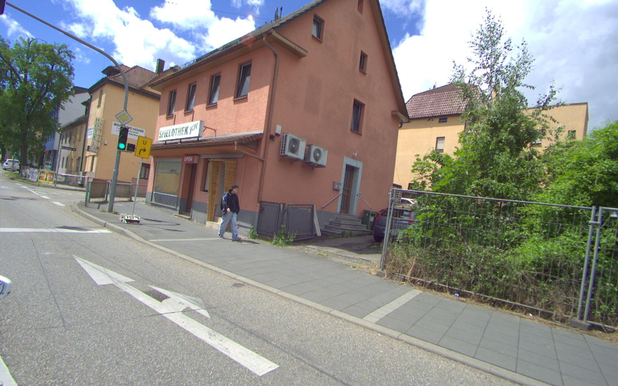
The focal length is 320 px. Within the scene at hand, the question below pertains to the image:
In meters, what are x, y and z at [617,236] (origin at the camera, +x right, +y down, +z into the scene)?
(5.25, 0.58, 5.42)

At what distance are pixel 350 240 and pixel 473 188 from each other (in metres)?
5.46

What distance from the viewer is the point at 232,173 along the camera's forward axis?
11.4m

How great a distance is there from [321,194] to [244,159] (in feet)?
11.2

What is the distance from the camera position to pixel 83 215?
10775 millimetres

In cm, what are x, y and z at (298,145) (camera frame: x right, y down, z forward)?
(-43, -189, 1109)

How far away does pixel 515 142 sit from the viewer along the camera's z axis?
770cm

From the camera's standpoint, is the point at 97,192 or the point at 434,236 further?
the point at 97,192

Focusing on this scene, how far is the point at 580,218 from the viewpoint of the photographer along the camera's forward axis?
5897 millimetres

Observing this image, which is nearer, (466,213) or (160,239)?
(466,213)

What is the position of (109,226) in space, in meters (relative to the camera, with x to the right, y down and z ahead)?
(-5.72, 0.69, 9.05)

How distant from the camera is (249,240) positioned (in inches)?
396

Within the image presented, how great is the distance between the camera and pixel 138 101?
88.5ft

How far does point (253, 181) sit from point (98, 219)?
4936 mm

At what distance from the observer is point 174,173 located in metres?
15.3

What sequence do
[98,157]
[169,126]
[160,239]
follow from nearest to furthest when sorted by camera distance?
[160,239] → [169,126] → [98,157]

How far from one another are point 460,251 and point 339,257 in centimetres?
334

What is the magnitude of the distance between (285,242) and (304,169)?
3.31 m

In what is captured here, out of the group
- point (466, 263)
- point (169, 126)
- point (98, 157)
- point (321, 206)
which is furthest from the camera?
point (98, 157)

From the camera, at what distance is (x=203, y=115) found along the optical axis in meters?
13.7

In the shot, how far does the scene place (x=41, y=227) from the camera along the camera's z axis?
7.94m

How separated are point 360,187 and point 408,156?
70.9 feet

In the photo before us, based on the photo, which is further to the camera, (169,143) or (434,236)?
(169,143)
